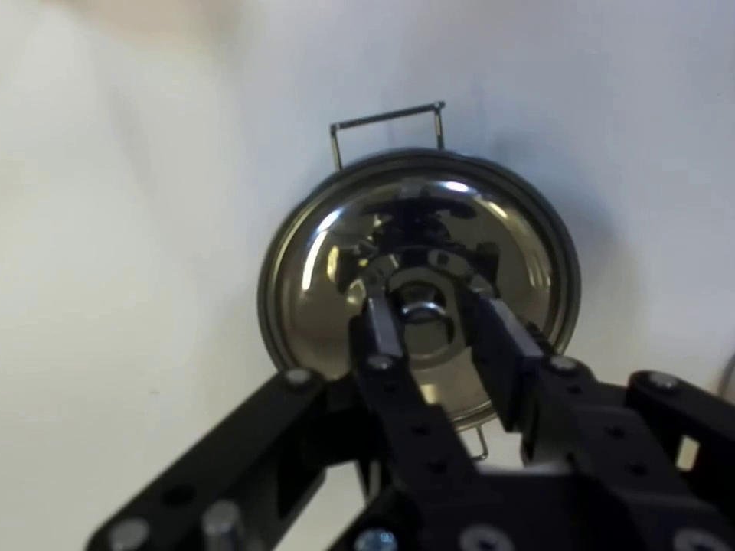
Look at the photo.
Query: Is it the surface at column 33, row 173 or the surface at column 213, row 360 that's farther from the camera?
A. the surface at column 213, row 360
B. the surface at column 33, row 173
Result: A.
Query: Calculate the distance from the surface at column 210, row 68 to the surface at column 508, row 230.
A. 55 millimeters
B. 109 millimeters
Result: B.
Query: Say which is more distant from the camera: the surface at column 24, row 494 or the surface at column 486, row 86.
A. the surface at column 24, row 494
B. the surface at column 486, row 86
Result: A.
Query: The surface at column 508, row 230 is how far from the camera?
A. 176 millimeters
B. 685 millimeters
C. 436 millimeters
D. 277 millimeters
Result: A.
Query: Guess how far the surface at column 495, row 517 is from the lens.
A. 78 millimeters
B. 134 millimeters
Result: A.
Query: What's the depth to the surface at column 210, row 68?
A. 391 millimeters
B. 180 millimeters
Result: B.
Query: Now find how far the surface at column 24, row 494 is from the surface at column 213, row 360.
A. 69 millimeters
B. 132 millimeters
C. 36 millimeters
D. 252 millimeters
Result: B.
